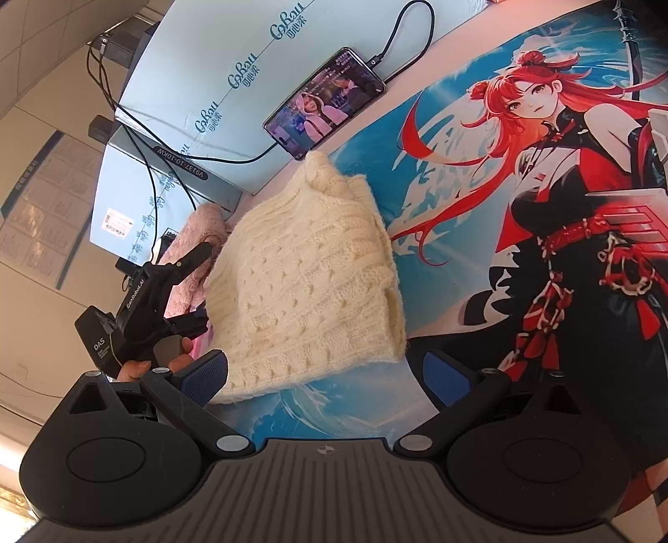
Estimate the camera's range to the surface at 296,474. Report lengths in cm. 4.6
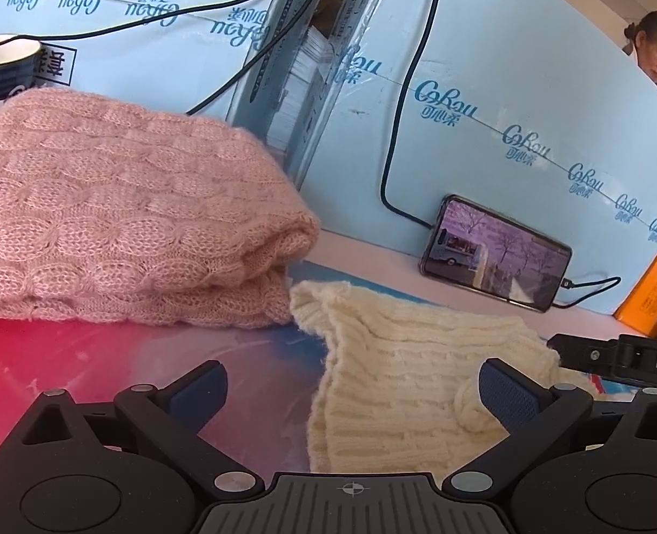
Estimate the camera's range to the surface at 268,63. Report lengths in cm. 32.0
